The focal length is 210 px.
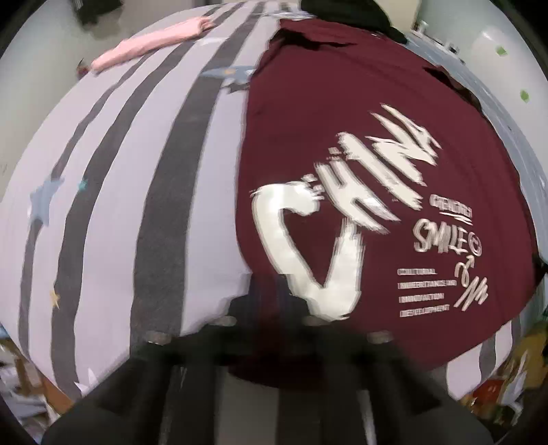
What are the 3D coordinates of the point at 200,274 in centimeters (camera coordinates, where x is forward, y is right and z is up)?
(13.7, -4.7, -3.6)

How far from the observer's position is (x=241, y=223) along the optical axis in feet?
0.491

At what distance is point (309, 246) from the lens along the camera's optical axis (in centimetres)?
13.8

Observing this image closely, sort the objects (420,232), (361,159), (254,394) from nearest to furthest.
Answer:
(254,394) → (420,232) → (361,159)

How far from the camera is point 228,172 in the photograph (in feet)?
0.564

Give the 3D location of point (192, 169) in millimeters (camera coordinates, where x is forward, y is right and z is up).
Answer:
(175, -68, 47)

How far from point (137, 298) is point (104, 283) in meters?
0.039

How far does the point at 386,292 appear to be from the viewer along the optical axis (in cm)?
12.5

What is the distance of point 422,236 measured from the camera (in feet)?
0.449

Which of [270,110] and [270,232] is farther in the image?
[270,110]

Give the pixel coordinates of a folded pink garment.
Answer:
(150, 47)

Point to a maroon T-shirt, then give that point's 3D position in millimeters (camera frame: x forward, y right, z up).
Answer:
(342, 113), at (186, 76, 112)

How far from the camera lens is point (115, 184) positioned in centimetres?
16.9

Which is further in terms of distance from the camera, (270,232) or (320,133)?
(320,133)

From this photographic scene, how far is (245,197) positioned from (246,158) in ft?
0.125

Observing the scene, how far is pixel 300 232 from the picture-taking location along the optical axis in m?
0.141

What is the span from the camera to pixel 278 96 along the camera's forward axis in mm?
199

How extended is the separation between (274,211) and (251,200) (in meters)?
0.020

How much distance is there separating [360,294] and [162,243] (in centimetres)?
14.8
